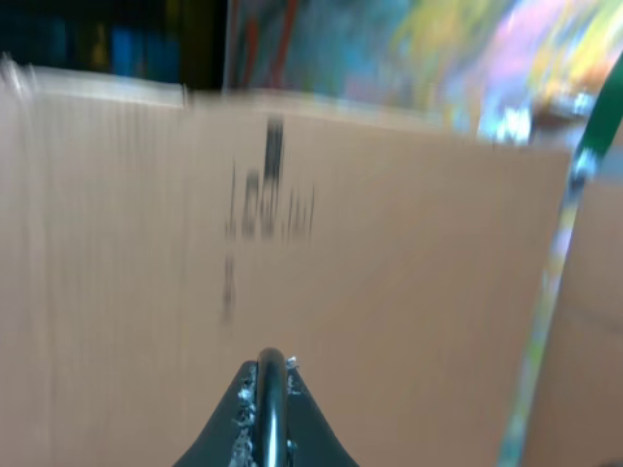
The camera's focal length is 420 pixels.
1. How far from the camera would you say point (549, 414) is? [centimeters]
Approximately 86.3 cm
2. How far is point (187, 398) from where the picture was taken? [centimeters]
Approximately 45.7 cm
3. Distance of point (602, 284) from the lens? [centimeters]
Approximately 78.0 cm
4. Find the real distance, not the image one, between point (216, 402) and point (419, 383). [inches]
Approximately 13.4 in
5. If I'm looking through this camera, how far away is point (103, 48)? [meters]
Approximately 1.771 m
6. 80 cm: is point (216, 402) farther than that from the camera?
No
